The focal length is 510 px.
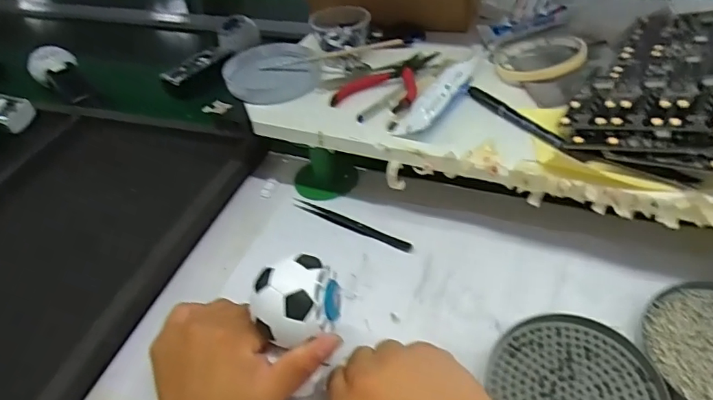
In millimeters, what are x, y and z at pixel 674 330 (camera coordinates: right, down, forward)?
(230, 95, 369)

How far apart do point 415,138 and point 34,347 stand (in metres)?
0.647

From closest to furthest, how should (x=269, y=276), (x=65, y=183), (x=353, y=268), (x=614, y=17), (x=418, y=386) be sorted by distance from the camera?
(x=418, y=386) → (x=269, y=276) → (x=353, y=268) → (x=614, y=17) → (x=65, y=183)

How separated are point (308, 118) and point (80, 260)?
1.723ft

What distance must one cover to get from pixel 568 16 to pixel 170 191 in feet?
2.376

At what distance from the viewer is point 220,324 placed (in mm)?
336

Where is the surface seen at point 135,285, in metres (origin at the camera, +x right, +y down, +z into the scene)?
(-0.191, 0.073, 0.439)

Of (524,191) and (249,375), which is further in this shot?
(524,191)

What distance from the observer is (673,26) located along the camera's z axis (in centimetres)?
50.1

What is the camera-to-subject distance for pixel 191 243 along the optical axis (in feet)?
1.626

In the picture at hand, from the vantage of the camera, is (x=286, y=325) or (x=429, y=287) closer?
(x=286, y=325)

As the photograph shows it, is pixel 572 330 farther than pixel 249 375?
Yes

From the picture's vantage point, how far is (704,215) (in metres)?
0.353

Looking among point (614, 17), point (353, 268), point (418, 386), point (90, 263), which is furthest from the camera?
point (90, 263)

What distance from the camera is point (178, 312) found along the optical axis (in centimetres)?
37.6

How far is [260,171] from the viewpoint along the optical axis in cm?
58.2

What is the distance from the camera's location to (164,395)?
0.337m

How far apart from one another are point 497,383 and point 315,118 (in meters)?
0.281

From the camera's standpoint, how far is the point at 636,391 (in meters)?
0.344

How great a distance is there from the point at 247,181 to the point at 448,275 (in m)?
0.252

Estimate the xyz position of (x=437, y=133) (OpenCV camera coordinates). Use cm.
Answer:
(7.1, -5.9, 44.5)

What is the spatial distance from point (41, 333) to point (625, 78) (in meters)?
0.815

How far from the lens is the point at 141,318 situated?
1.455ft
